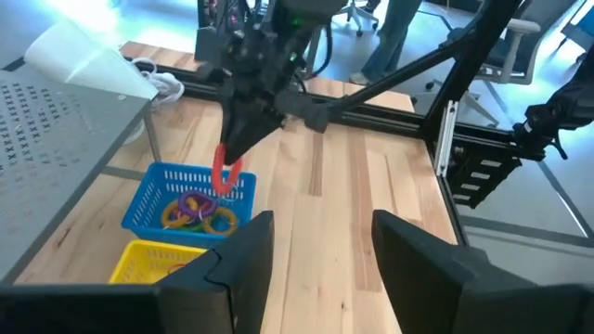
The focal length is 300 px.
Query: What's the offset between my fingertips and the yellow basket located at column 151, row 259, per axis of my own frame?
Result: left 7.5 inches, then down 6.7 inches, then forward 8.1 inches
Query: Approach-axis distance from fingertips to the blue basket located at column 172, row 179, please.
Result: 12.6 inches
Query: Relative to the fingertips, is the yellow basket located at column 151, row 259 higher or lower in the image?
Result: lower
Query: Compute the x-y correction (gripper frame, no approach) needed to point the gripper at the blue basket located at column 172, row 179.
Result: left 7.9 inches, then down 4.4 inches
